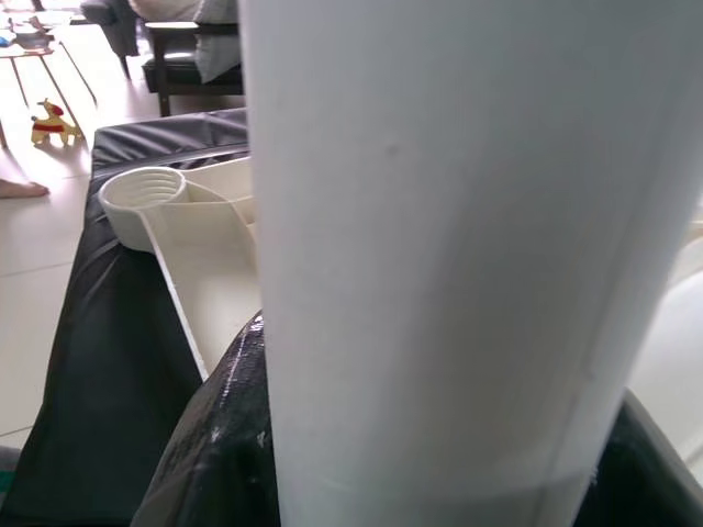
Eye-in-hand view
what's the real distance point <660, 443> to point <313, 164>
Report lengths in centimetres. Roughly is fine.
6 centimetres

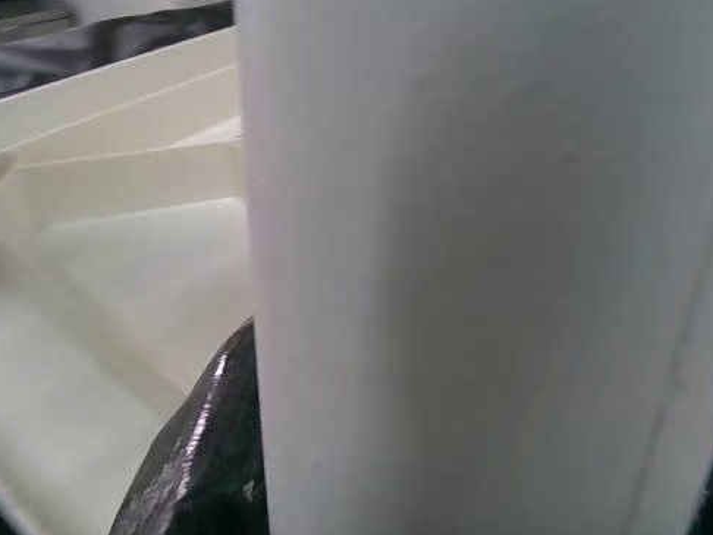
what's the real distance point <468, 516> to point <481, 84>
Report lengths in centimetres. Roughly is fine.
4 centimetres

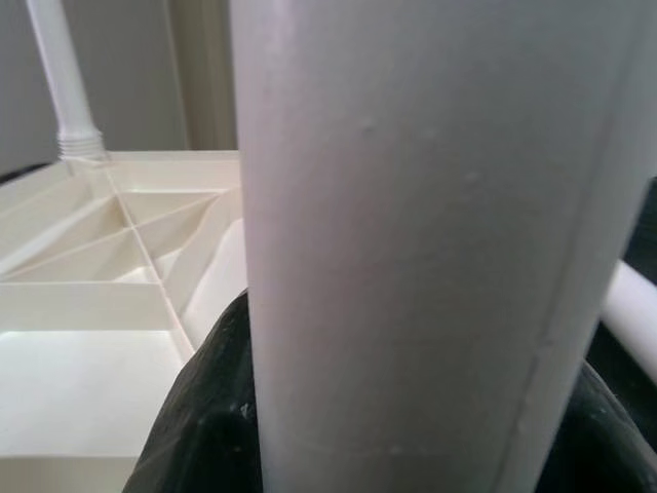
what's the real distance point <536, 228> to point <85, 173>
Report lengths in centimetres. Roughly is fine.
48 centimetres

